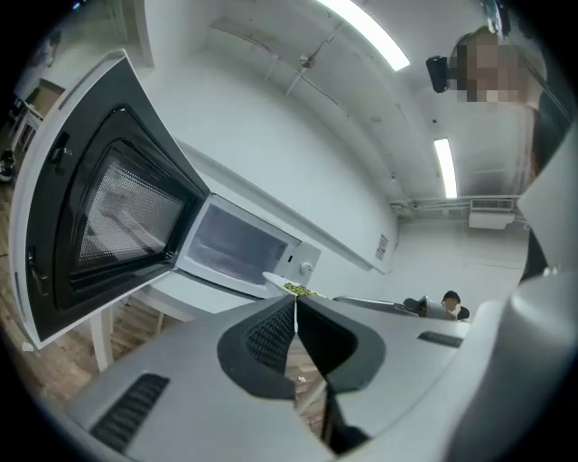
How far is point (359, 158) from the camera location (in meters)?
2.231

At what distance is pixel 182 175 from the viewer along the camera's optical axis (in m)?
0.182

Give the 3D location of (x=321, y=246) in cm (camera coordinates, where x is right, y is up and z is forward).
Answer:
(47.4, -25.4, 207.4)

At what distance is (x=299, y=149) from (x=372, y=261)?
8.388 feet

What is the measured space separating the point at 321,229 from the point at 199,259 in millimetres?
1742

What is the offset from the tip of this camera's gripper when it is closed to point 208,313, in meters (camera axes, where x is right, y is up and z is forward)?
(-0.189, -0.131, 0.138)

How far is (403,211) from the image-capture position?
281.9 cm

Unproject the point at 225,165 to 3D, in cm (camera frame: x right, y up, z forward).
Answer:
(-71.3, 71.3, 133.4)

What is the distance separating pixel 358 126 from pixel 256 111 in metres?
1.477

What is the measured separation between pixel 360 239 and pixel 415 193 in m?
1.784

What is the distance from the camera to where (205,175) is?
52.73 inches

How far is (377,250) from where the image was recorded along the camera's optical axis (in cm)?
267.0

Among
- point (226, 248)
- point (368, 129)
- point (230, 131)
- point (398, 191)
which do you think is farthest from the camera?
point (398, 191)

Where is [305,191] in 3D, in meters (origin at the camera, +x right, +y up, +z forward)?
(0.205, 0.521, 1.786)

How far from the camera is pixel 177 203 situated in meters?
0.221

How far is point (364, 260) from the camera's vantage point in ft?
8.201

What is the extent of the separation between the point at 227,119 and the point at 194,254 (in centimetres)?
171.8

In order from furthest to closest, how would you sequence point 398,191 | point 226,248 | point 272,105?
point 398,191, point 272,105, point 226,248

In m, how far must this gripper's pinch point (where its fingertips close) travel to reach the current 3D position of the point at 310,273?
0.372

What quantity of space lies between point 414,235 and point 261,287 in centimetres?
391.3

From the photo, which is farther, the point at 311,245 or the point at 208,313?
the point at 311,245

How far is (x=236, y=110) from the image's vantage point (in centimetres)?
130.1

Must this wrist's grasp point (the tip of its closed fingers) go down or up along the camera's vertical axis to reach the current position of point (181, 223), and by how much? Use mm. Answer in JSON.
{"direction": "up", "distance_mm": 70}

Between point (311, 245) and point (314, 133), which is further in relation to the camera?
point (314, 133)

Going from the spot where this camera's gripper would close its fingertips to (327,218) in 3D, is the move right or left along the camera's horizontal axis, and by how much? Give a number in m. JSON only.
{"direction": "right", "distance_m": 0.539}

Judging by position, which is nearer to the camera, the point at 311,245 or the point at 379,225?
the point at 311,245

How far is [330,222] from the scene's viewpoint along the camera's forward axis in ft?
6.598
